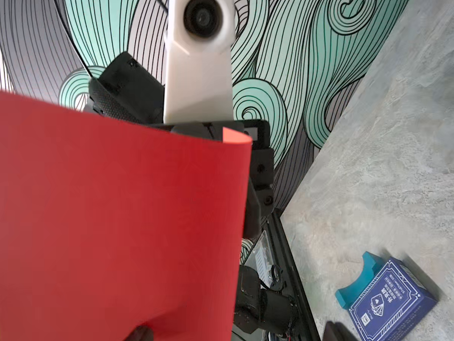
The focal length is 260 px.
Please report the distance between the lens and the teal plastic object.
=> Around 34.6 centimetres
